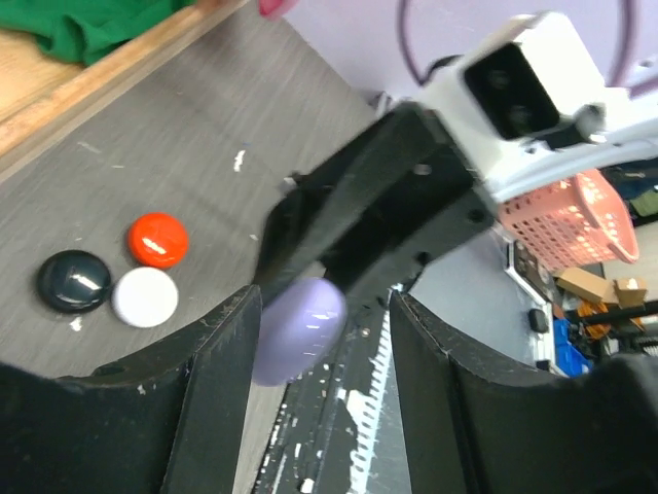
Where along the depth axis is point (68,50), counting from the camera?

33.5 cm

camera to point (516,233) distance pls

85.5 cm

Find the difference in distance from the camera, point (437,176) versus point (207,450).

11.5 cm

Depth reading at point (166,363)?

7.7 cm

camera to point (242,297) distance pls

12.6 cm

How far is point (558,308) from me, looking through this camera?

296.2 cm

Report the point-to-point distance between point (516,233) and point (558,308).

252.1 cm

